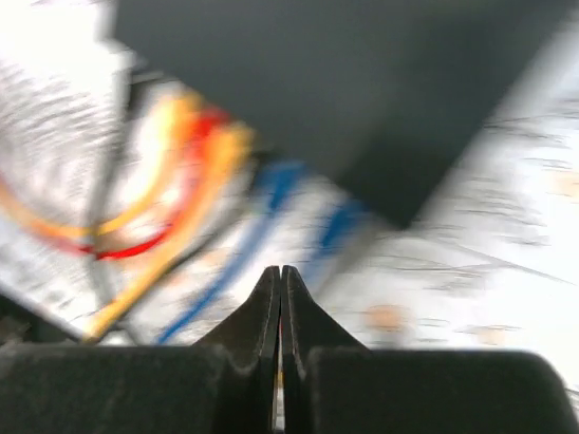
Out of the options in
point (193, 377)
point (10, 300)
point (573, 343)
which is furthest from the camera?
point (10, 300)

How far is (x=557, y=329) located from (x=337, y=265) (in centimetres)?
9.8

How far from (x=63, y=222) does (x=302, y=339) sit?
0.262 m

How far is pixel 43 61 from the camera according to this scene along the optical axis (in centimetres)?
23.4

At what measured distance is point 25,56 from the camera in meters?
0.238

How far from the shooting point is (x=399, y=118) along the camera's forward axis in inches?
5.51

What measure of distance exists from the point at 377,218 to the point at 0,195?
29.4 centimetres

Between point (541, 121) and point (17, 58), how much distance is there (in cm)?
27.3

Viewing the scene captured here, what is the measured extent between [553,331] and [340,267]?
0.095 m

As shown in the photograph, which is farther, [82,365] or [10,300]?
[10,300]

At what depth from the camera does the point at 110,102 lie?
0.739 feet

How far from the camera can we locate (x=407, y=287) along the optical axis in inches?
7.68

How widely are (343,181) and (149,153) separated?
12.2 cm

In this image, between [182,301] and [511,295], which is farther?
[182,301]

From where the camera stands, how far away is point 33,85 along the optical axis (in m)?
0.245

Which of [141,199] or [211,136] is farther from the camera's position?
[141,199]

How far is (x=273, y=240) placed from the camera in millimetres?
217

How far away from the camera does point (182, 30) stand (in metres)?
0.161

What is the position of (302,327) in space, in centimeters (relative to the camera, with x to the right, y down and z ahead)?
(0.3, 2.4, 8.9)

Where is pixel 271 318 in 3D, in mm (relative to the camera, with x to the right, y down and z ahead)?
(-4, 24, 96)

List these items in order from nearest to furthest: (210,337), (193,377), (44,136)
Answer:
(193,377)
(210,337)
(44,136)

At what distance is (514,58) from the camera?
0.393 feet

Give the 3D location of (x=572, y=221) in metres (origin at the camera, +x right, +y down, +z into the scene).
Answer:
(0.105, 0.002, 0.154)
